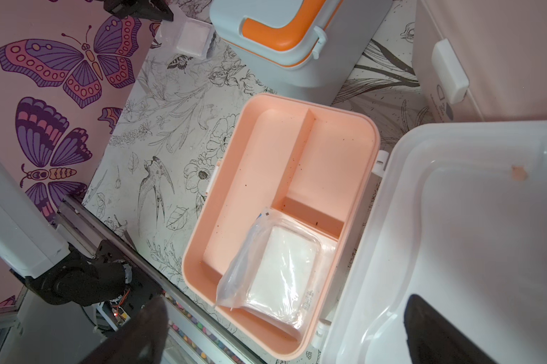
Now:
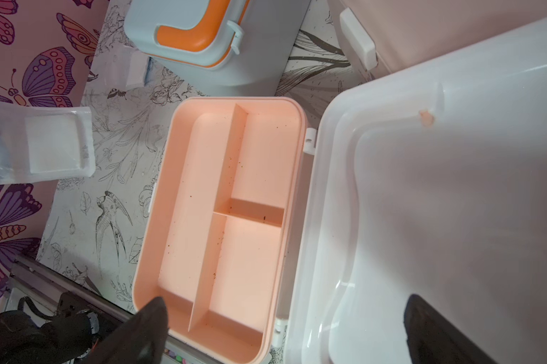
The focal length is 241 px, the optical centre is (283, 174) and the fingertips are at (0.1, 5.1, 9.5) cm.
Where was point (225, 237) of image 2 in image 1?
[274, 232]
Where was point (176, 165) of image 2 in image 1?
[238, 153]
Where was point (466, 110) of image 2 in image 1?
out of view
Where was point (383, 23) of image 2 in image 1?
[487, 66]
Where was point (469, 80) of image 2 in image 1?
out of view
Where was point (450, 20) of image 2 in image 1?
out of view
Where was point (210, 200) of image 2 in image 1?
[268, 196]
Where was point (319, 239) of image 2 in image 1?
[373, 258]
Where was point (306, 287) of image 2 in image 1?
[352, 300]
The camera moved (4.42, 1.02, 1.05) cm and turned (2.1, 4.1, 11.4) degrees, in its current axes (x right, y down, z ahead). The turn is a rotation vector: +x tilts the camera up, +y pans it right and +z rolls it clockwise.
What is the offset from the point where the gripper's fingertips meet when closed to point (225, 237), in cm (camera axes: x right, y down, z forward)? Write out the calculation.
Match in image 1: (274, 232)
Lens distortion: small
With the camera's turn undone = (274, 232) rotated by (-2.1, -4.1, -11.4) degrees = (269, 244)
Shift in x = 269 - 225 = 44 px
Pixels from centre = 269 - 283 = -14 px
Depth = (focal length * move right - pixels from centre * move ahead) / shift = (241 * 4.42 - (-14) * 1.05) / 44 = (1065.22 - (-14.7)) / 44 = 1079.92 / 44 = 24.5 cm
Right of the camera: about -5.9 cm
Down from the camera: about 6.0 cm
From the fingertips = (right, down, depth) - fingertips = (-5.9, 6.0, 24.5) - (0.1, 5.1, 9.5) = (-6.0, 0.9, 15.0) cm
Between the fingers? no
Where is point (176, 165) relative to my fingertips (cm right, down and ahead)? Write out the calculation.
Match in image 1: (238, 153)
Lens distortion: small
With the camera's turn undone = (238, 153) rotated by (-2.1, -4.1, -11.4) degrees = (218, 173)
Shift in x = 218 - 176 = 42 px
Pixels from centre = 218 - 283 = -65 px
Depth = (focal length * move right - pixels from centre * move ahead) / shift = (241 * 4.42 - (-65) * 1.05) / 42 = (1065.22 - (-68.25)) / 42 = 1133.47 / 42 = 27.0 cm
Right of the camera = (x - centre x) * depth / focal length = (176 - 283) * 27.0 / 241 = -12.0 cm
Down from the camera = (y - centre y) * depth / focal length = (165 - 174) * 27.0 / 241 = -1.0 cm
From the fingertips = (right, down, depth) - fingertips = (-12.0, -1.0, 27.0) - (0.1, 5.1, 9.5) = (-12.1, -6.1, 17.5) cm
Between the fingers? no
